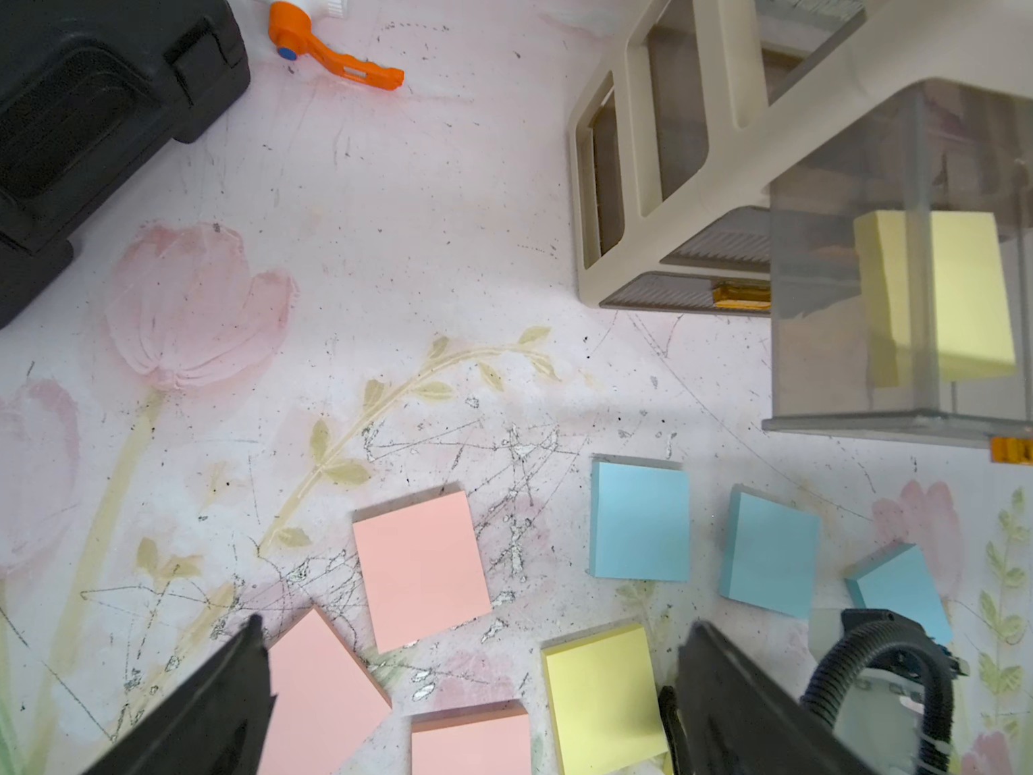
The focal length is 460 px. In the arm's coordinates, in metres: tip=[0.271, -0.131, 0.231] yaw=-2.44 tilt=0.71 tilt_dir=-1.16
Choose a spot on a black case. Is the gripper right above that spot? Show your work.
Black case: pixel (5, 105)
Going straight down, the gripper lands at: (397, 547)
Error right in the image ≈ -0.212 m
Error up in the image ≈ 0.216 m
Image right, in the arm's axes = (cos(yaw), sin(yaw)) = (cos(-2.44), sin(-2.44)) = (-0.764, -0.645)
Image up, in the arm's axes = (-sin(yaw), cos(yaw)) = (0.645, -0.764)
Move = error right × image right + error up × image up = -0.212 × (-0.764, -0.645) + 0.216 × (0.645, -0.764) = (0.301, -0.028) m
Target = tip + move = (0.271, -0.131) + (0.301, -0.028) = (0.572, -0.159) m
Distance to move = √(0.301² + (-0.028)²) = 0.302 m
Lined up (within 0.02 m)? 0.302 ≥ 0.02, so no
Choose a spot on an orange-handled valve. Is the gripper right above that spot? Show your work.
Orange-handled valve: pixel (293, 38)
Going straight down, the gripper lands at: (397, 547)
Error right in the image ≈ -0.085 m
Error up in the image ≈ 0.323 m
Image right, in the arm's axes = (cos(yaw), sin(yaw)) = (cos(-2.44), sin(-2.44)) = (-0.764, -0.645)
Image up, in the arm's axes = (-sin(yaw), cos(yaw)) = (0.645, -0.764)
Move = error right × image right + error up × image up = -0.085 × (-0.764, -0.645) + 0.323 × (0.645, -0.764) = (0.273, -0.192) m
Target = tip + move = (0.271, -0.131) + (0.273, -0.192) = (0.544, -0.323) m
Distance to move = √(0.273² + (-0.192)²) = 0.334 m
Lined up (within 0.02 m)? 0.334 ≥ 0.02, so no
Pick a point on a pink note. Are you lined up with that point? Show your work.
Pink note: pixel (329, 710)
Going straight down, the gripper lands at: (397, 547)
Error right in the image ≈ -0.037 m
Error up in the image ≈ -0.086 m
Image right, in the arm's axes = (cos(yaw), sin(yaw)) = (cos(-2.44), sin(-2.44)) = (-0.764, -0.645)
Image up, in the arm's axes = (-sin(yaw), cos(yaw)) = (0.645, -0.764)
Move = error right × image right + error up × image up = -0.037 × (-0.764, -0.645) + (-0.086) × (0.645, -0.764) = (-0.027, 0.090) m
Target = tip + move = (0.271, -0.131) + (-0.027, 0.090) = (0.244, -0.041) m
Distance to move = √((-0.027)² + 0.090²) = 0.094 m
Lined up (within 0.02 m)? 0.094 ≥ 0.02, so no
